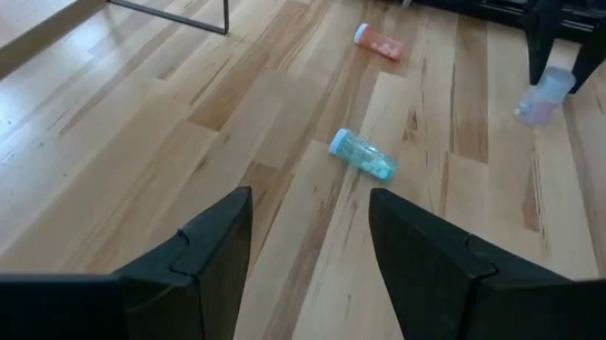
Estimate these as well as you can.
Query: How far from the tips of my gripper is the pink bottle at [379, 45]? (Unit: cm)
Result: about 40.3 centimetres
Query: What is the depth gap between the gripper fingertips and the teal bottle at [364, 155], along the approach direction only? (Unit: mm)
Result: about 216 millimetres
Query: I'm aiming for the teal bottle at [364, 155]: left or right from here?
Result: right
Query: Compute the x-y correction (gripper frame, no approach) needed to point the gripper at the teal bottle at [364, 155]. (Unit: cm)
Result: 6.3 centimetres to the right; 7.0 centimetres down
